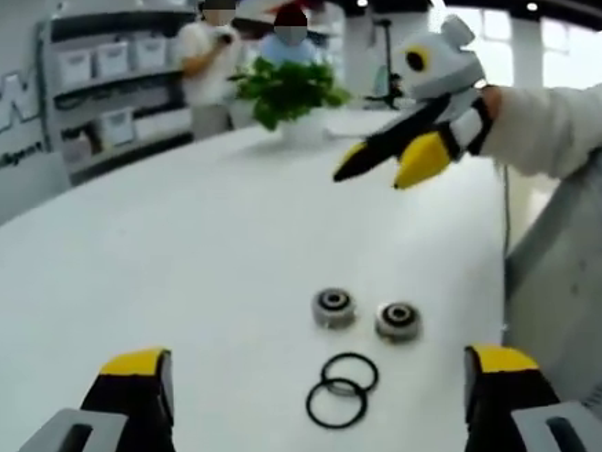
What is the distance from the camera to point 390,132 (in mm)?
273

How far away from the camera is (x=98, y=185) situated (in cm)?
80.7

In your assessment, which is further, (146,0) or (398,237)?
(146,0)

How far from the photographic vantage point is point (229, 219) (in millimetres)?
488

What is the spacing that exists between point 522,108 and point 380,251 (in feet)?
0.810

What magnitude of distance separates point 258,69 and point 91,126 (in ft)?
6.198

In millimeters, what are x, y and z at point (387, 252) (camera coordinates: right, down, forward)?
(111, 35, 364)

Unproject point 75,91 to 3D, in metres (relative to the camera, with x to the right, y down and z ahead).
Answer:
(-1.591, -0.909, 1.434)

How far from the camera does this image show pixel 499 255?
32.6cm

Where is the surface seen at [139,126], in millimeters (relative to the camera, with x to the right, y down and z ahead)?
(-1361, -821, 2098)

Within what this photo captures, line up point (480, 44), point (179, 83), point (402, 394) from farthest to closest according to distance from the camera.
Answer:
point (480, 44) > point (179, 83) > point (402, 394)

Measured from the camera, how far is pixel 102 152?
1.806 m

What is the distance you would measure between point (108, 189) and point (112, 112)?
1.595m

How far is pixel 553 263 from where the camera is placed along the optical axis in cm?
24.2

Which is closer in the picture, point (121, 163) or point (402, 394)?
point (402, 394)

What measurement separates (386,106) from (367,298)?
226.7 centimetres

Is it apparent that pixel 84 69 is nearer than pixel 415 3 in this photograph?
Yes

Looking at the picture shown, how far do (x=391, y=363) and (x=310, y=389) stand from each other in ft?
0.232

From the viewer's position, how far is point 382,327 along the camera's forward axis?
0.774 ft

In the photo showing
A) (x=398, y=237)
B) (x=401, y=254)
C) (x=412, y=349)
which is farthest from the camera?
(x=398, y=237)

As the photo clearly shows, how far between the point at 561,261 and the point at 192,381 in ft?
1.280

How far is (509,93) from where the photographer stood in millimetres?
225

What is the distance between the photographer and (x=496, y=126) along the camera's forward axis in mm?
240
